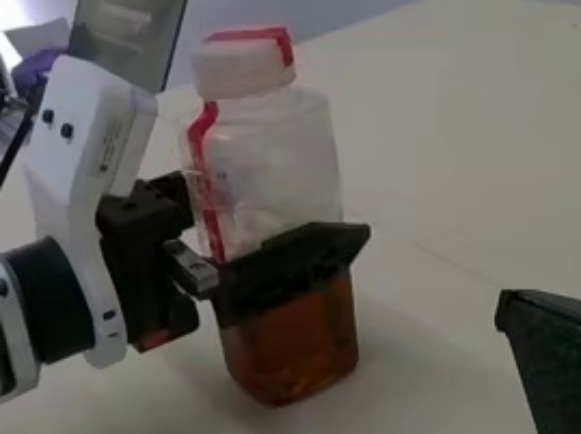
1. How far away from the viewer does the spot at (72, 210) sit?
about 290 mm
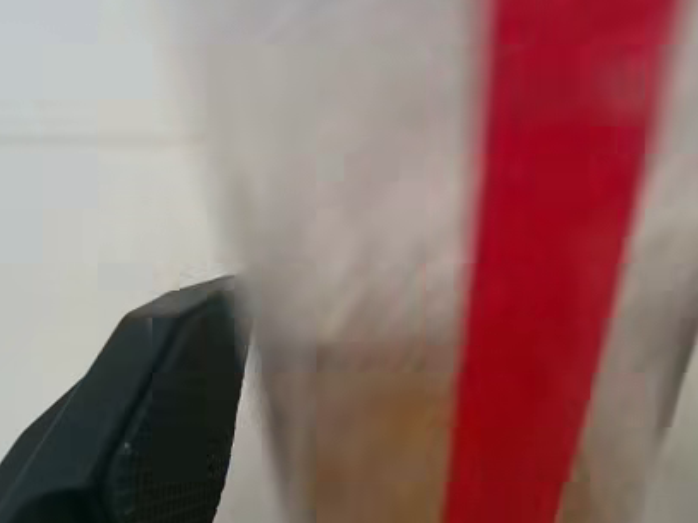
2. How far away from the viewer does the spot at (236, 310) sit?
about 84 mm
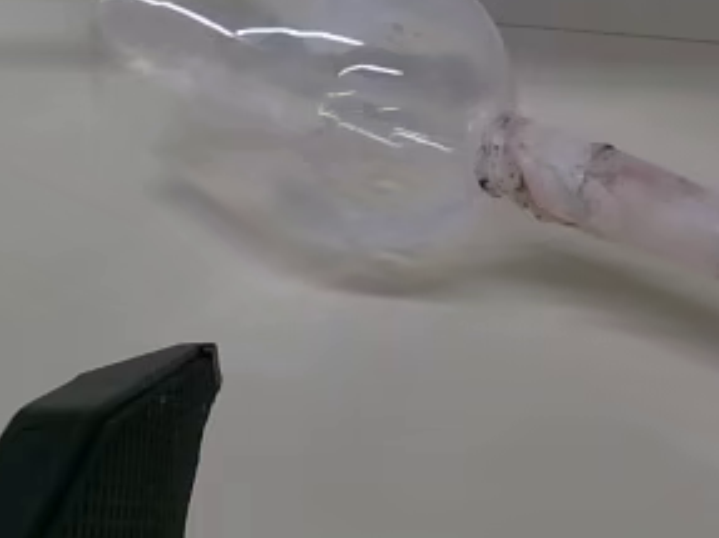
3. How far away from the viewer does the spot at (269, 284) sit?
about 236 mm
